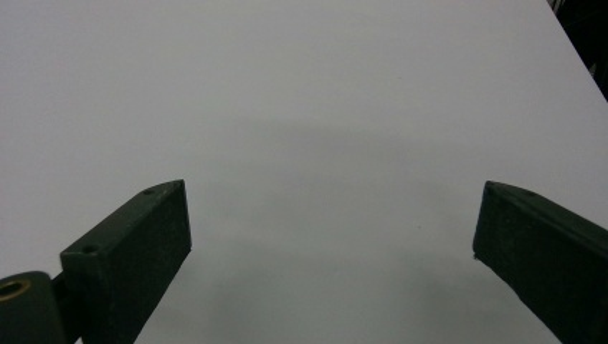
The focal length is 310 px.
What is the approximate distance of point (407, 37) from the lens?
196mm

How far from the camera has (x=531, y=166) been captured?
136 mm

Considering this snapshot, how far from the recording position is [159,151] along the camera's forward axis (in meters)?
0.136

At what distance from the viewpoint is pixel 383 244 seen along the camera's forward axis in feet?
0.371

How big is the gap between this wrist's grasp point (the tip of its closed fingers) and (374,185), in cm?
2.6

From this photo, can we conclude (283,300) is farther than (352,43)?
No

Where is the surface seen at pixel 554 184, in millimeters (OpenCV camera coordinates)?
(106, 5, 130)

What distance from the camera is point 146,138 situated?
0.141 meters

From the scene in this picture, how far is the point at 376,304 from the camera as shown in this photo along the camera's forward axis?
10.0 centimetres

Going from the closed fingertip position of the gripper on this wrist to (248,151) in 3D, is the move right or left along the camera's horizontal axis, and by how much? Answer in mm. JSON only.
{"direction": "left", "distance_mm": 33}

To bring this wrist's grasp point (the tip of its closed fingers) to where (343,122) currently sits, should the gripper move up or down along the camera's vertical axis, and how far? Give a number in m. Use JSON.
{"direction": "up", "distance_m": 0.030}

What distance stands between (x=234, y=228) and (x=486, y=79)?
0.158 m

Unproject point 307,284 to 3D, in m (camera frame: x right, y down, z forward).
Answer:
(0.001, 0.038, 0.104)

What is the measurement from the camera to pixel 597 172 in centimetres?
13.4

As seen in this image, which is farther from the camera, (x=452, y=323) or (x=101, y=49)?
(x=101, y=49)

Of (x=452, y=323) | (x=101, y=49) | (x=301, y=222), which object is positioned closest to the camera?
(x=452, y=323)

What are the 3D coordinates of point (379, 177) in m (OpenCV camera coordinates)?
(0.032, 0.002, 0.131)

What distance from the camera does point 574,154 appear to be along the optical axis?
0.140m

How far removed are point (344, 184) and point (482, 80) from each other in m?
0.108

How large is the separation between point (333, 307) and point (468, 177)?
80 millimetres

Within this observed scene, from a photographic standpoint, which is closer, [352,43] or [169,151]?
[169,151]

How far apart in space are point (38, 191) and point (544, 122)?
0.228 metres

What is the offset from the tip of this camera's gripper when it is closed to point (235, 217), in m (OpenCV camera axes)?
(-0.034, 0.011, 0.006)

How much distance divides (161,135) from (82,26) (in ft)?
0.393

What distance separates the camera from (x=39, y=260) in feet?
0.350

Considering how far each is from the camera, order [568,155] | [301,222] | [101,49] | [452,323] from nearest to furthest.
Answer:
1. [452,323]
2. [301,222]
3. [568,155]
4. [101,49]

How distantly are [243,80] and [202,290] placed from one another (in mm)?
109
